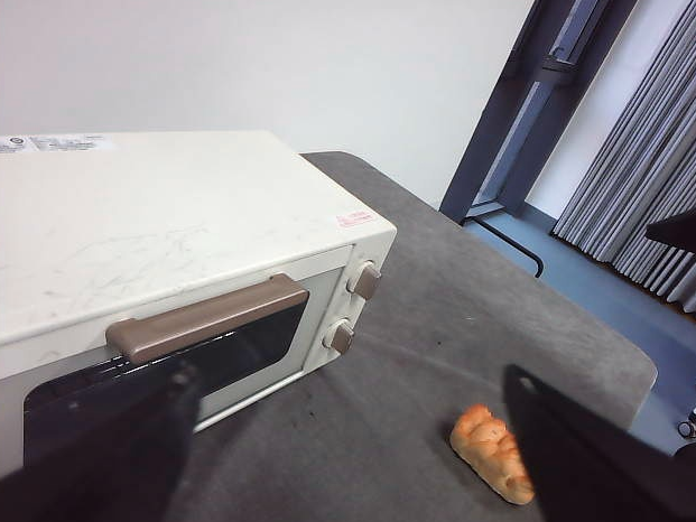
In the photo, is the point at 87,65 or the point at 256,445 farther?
the point at 87,65

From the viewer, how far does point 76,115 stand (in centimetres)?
71.2

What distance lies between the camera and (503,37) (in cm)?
146.2

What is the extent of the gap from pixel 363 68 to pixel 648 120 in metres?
2.671

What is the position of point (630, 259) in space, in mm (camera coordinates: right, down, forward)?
(1847, -11, 3326)

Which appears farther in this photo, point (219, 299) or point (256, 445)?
point (256, 445)

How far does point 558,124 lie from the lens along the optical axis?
3340mm

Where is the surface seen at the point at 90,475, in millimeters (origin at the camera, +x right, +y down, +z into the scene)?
(-39, 33, 79)

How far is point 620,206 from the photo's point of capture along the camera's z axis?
3.274m

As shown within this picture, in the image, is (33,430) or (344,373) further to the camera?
(344,373)

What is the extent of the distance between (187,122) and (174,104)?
0.142ft

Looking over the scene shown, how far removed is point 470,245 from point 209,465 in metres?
0.700

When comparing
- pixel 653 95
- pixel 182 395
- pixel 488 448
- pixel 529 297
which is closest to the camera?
pixel 182 395

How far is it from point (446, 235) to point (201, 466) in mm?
687

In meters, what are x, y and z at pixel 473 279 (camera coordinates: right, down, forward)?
(0.221, 0.033, 0.894)

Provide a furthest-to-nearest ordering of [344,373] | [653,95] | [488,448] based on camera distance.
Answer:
[653,95]
[344,373]
[488,448]

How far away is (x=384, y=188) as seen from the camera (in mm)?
1103

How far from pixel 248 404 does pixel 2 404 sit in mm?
250

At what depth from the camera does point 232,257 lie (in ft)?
1.161

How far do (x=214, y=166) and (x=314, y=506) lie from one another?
31.3 centimetres

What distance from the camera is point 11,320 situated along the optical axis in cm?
25.2

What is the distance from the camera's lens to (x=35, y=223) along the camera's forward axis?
315mm

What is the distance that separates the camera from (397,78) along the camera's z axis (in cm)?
121.4
